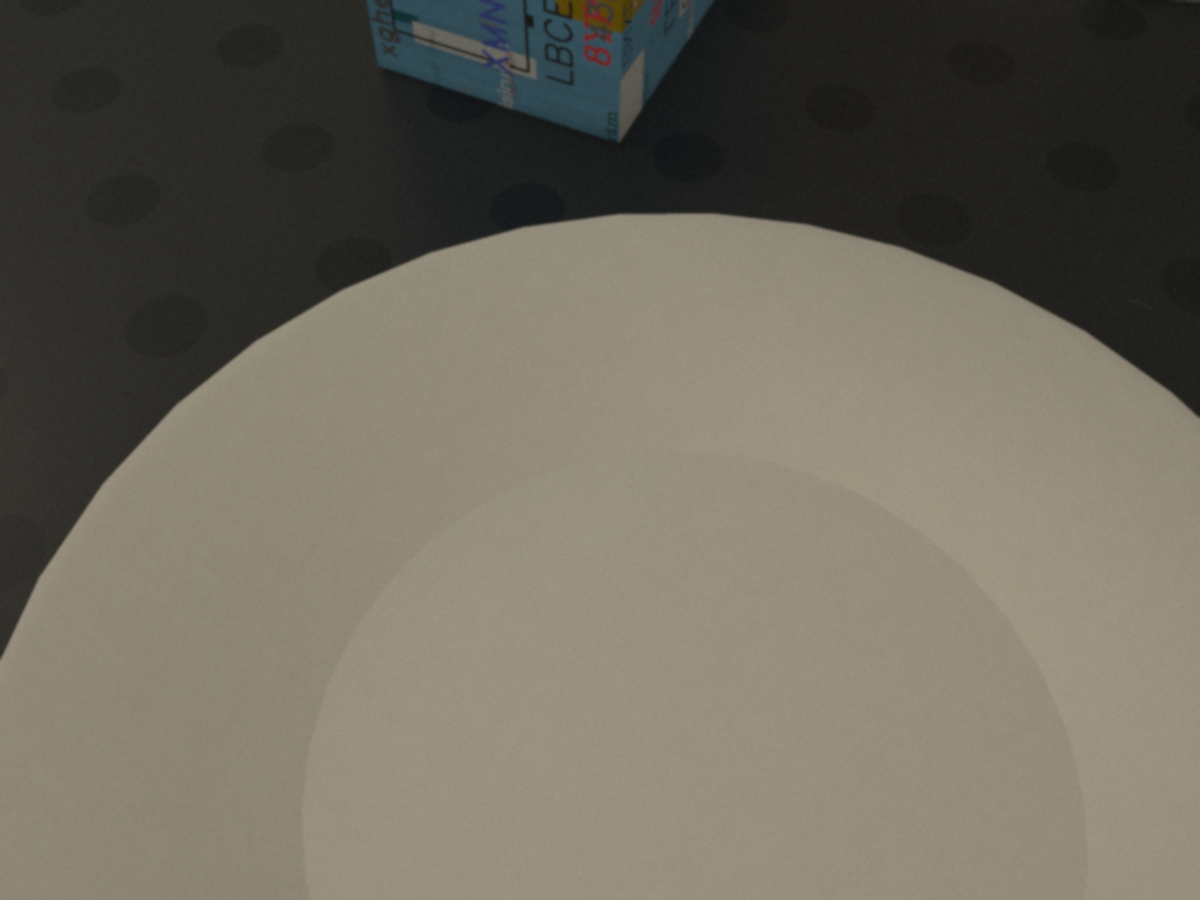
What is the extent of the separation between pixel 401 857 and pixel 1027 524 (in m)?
0.12

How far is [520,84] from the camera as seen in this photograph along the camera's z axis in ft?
0.93

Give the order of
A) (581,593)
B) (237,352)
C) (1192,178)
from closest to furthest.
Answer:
1. (581,593)
2. (237,352)
3. (1192,178)

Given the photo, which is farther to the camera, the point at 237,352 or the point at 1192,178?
the point at 1192,178

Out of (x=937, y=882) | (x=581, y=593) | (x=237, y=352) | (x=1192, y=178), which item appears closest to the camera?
(x=937, y=882)

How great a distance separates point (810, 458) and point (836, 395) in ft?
0.04

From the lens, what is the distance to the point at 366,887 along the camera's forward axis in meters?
0.19

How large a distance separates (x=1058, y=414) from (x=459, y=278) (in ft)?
0.38

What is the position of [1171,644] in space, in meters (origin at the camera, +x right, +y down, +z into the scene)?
(0.096, 0.033, 0.203)

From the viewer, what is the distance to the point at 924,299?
0.24 metres

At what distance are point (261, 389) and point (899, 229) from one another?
14.4 cm

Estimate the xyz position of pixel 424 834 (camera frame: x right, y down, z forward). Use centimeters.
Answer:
(-2.8, 6.1, 19.1)

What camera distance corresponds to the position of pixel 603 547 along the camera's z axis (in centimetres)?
22.1

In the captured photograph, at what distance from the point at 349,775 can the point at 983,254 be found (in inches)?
6.81

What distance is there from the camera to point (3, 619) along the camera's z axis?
0.22 meters

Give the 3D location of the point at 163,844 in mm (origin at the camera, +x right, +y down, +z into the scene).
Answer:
(-66, 60, 183)

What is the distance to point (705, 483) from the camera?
0.750 feet

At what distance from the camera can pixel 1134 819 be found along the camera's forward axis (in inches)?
7.52

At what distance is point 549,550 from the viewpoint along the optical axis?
22.0cm

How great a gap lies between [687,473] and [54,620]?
0.11 m

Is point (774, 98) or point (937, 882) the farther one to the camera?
point (774, 98)

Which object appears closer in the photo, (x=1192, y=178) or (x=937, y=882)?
(x=937, y=882)

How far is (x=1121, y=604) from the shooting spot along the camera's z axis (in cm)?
20.8
